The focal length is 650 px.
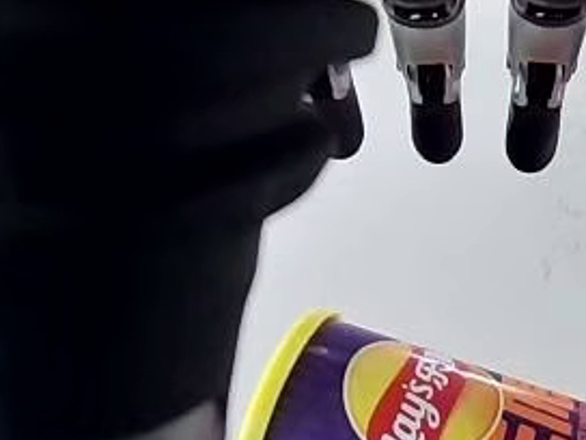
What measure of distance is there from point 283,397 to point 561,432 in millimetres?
68

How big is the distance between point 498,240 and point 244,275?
0.75 m

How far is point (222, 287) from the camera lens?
0.205 feet

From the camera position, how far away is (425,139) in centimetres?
18.1

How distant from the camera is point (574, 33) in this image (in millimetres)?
139

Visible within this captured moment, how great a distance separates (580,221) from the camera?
756 mm

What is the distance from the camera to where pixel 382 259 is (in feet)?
2.59

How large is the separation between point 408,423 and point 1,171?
0.12 metres

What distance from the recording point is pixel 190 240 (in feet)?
0.19

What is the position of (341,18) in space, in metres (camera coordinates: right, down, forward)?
(0.005, -0.018, 0.060)

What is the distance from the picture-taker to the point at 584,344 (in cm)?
72.5

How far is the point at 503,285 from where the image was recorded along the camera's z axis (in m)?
0.76

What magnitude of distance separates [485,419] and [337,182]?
676 mm

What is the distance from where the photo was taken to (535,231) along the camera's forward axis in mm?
764

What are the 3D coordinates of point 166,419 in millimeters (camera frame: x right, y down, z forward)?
(-12, 19, 65)

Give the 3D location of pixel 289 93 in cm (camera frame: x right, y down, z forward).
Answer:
(0.0, -1.1, 5.9)

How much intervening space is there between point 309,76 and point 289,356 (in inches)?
4.53
